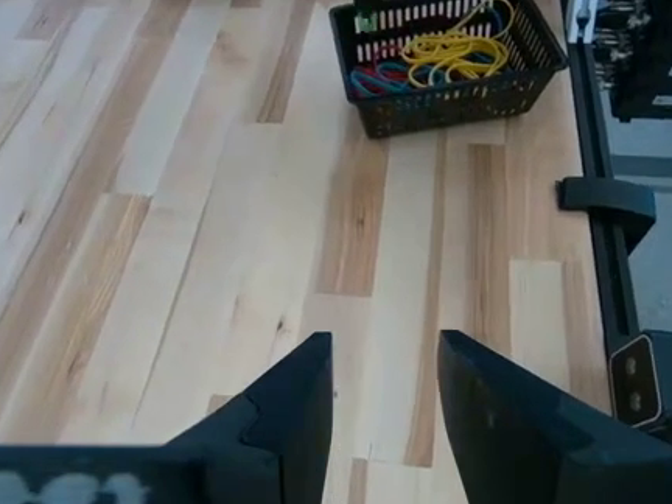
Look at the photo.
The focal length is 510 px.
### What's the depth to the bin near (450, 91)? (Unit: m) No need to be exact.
Approximately 0.36 m.

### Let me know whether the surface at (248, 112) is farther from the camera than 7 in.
Yes.

